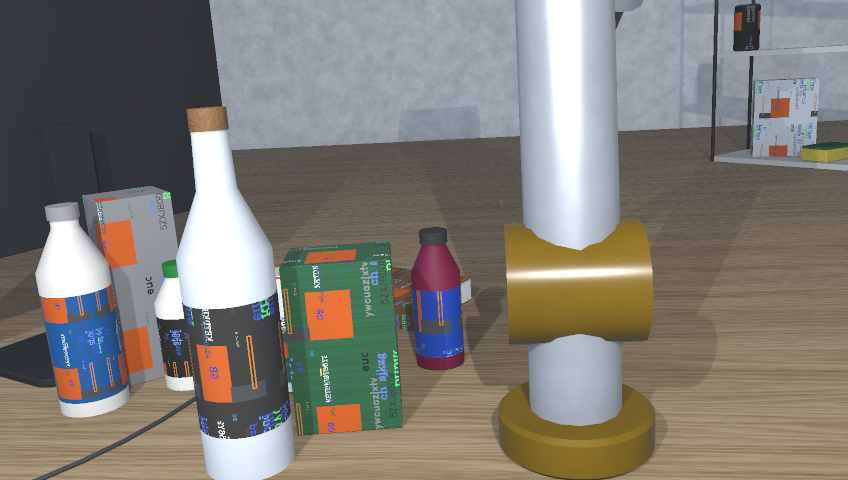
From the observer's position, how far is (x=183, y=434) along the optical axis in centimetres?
70.1

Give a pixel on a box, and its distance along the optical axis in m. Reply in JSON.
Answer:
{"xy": [135, 267], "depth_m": 0.803}

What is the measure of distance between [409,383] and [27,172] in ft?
1.662

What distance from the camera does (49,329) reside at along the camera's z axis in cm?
73.6

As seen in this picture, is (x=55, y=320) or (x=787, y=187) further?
(x=787, y=187)

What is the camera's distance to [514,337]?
58.6cm

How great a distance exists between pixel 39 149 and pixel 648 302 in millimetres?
704

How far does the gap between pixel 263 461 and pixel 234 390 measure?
0.223 ft

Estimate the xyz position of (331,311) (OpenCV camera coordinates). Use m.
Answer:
(-0.081, 0.063, 0.658)

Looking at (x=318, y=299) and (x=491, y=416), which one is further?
(x=491, y=416)

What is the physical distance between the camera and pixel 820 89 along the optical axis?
297.7 cm

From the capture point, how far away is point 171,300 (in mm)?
780

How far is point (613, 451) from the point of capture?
57.4cm

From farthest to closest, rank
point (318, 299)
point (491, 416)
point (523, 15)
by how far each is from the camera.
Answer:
point (491, 416)
point (318, 299)
point (523, 15)

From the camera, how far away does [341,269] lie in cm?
65.0

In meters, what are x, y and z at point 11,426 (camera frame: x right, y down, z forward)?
(-0.409, 0.185, 0.741)

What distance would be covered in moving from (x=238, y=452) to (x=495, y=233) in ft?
2.932

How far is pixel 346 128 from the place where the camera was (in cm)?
328.2
